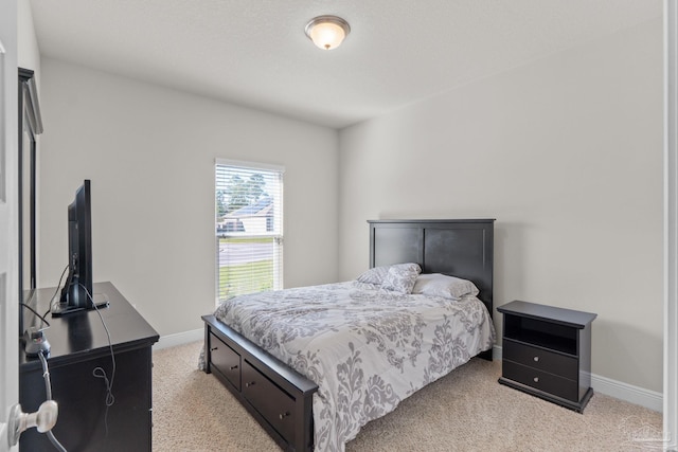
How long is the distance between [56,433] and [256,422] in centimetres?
124

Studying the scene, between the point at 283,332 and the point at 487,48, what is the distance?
105 inches

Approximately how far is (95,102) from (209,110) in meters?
1.02

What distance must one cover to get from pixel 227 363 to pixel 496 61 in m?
3.35

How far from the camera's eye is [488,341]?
2930 mm

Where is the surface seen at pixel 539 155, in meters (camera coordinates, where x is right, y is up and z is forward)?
(1.74, 0.62, 2.85)

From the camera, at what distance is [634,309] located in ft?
7.79

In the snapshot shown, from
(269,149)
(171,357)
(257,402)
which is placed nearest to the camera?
(257,402)

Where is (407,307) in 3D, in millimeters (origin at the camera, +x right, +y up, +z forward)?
(536, -640, 2574)

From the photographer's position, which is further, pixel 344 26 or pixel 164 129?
pixel 164 129

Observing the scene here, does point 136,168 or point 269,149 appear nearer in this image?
point 136,168

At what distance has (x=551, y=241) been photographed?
109 inches

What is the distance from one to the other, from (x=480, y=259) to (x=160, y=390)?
2.92 meters

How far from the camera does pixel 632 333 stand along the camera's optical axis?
7.80 ft

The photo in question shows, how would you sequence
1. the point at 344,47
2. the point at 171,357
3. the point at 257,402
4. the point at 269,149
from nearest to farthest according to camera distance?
the point at 257,402, the point at 344,47, the point at 171,357, the point at 269,149

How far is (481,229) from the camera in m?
3.09

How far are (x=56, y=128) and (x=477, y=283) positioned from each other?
13.1 ft

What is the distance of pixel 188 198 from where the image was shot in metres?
3.50

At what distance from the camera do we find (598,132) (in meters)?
2.53

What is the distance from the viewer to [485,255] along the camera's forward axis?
306 centimetres

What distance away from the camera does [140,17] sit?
2.24 m

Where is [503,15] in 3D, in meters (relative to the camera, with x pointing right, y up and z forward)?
(1.12, 1.43, 2.23)

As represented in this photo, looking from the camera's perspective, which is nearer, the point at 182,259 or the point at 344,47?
the point at 344,47
